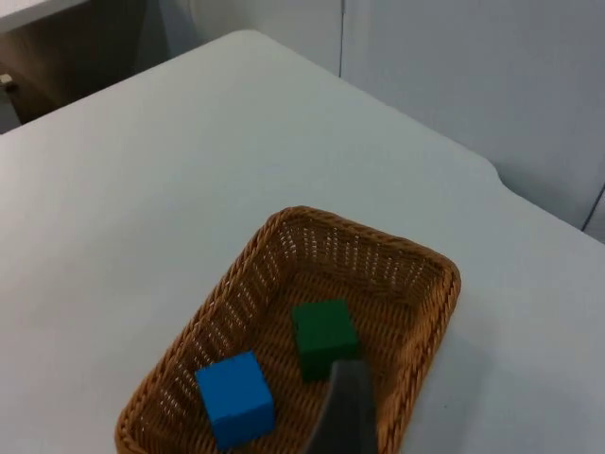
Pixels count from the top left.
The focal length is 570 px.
Query: For this image, is the camera closer to the blue cube at 234,398 or not, when compared with pixel 579,357?
A) No B) Yes
Result: B
Query: Does the camera see the green cube at 323,337 at a greater distance than pixel 363,305?
A) No B) Yes
Result: A
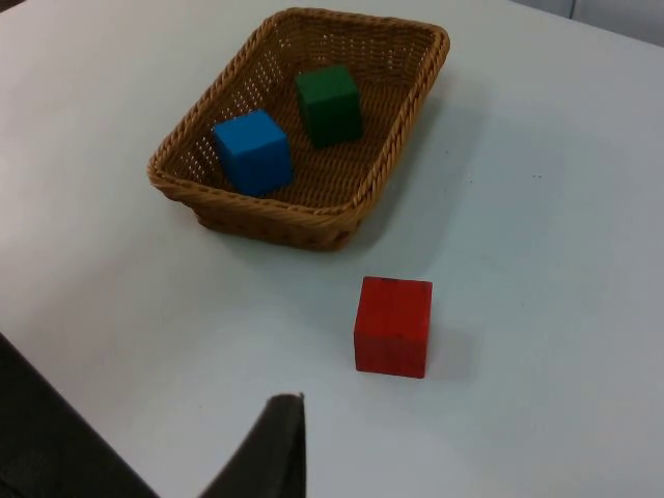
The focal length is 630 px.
Query: For this image, is the camera closer to pixel 607,59 or not, when compared with pixel 389,359?
A) No B) Yes
Result: A
Query: Does the camera see pixel 492,444 at a greater distance than the basket at 271,213?
A) No B) Yes
Result: A
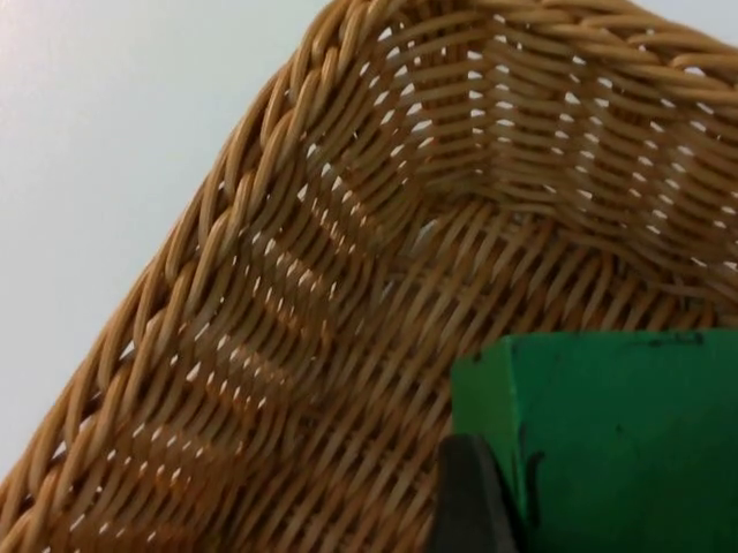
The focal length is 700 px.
Query: For this image, is the camera closer to pixel 439,410 or not, when compared with the green cube at 605,438?
A) Yes B) No
Result: B
Query: Does the camera see pixel 521,241 at a greater distance than pixel 622,84?
A) Yes B) No
Result: A
